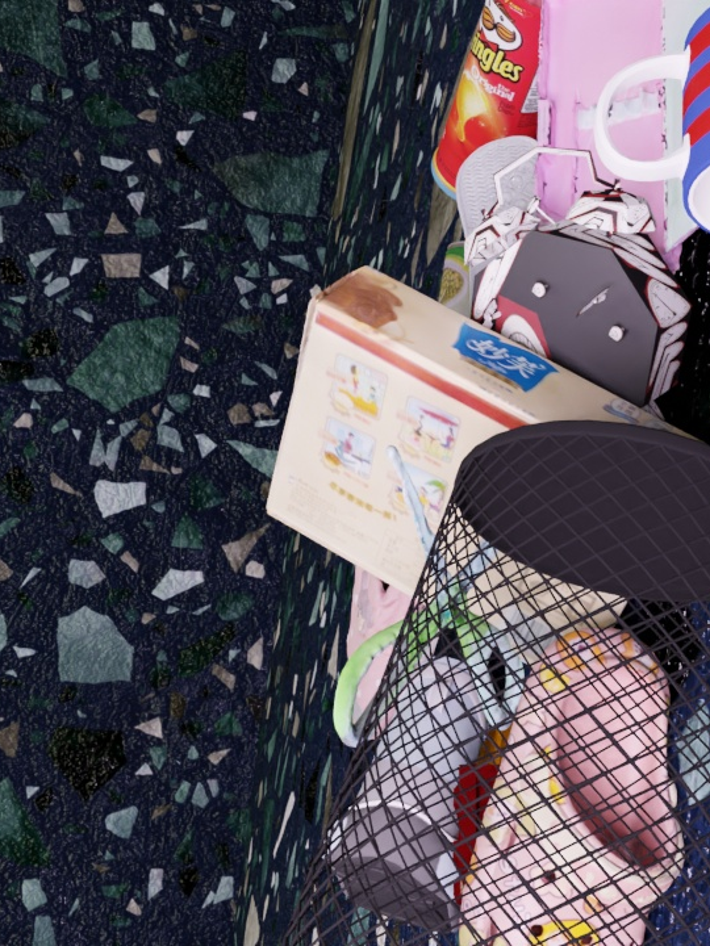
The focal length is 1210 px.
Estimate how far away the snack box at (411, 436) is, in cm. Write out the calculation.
Edges: (358, 268), (679, 434)
Actual size parallel to the image plane ≈ 19.3 cm
Size in pixels = sqrt((679 - 358)^2 + (434 - 268)^2) = 361 px
Distance from the camera = focal length * actual size / size in pixels = 1210 * 19.3 / 361 = 64.7 cm
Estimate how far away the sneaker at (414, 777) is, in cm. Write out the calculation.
Edges: (432, 658), (397, 920)
Actual size parallel to the image plane ≈ 18.3 cm
Size in pixels = sqrt((432 - 397)^2 + (920 - 658)^2) = 264 px
Distance from the camera = focal length * actual size / size in pixels = 1210 * 18.3 / 264 = 83.9 cm
